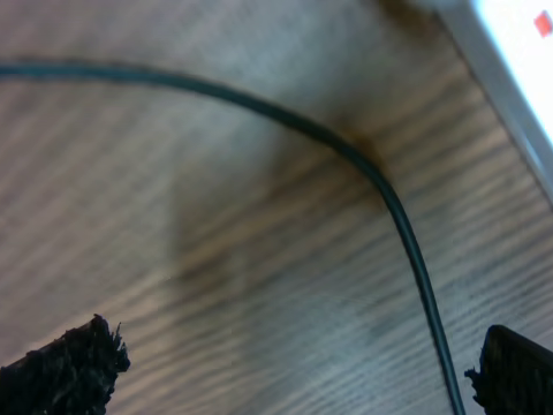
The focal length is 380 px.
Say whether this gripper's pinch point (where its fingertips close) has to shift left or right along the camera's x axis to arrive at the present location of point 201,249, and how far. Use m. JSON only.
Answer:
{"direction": "left", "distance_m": 0.036}

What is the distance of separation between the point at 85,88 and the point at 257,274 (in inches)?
3.69

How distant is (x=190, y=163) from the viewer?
5.58 inches

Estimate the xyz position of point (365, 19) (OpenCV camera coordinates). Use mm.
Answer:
(30, -63, 122)

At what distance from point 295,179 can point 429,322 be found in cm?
8.0

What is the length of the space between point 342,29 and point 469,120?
0.054 metres

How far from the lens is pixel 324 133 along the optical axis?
134 millimetres

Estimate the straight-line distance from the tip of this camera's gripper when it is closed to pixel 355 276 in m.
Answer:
0.058

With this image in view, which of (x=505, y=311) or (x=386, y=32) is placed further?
(x=505, y=311)

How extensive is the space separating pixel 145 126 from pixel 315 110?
62 millimetres

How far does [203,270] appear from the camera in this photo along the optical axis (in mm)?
153

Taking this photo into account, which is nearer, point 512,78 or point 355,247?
point 512,78

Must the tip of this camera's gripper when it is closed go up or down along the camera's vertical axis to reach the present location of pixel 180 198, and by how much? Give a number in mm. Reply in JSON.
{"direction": "up", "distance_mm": 38}

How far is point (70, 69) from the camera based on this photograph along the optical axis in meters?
0.137

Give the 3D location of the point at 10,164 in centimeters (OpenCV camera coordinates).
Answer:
(-10.1, -1.7, 14.9)

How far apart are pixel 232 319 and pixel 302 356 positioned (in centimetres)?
3.4

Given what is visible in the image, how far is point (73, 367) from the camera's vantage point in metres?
0.080

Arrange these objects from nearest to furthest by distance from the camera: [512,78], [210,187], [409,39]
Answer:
[512,78]
[409,39]
[210,187]

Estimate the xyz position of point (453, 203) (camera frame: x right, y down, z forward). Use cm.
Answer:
(6.6, -0.1, 13.5)

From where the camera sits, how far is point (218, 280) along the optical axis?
0.503 ft

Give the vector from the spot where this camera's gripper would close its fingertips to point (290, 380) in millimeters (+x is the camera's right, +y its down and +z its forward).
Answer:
(0, 41, 68)

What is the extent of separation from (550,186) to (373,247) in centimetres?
6.5

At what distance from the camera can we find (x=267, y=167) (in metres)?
0.139

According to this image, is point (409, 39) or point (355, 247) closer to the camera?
point (409, 39)

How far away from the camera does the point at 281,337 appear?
0.157 m

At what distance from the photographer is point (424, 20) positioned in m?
0.120

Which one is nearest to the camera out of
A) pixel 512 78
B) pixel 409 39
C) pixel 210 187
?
pixel 512 78
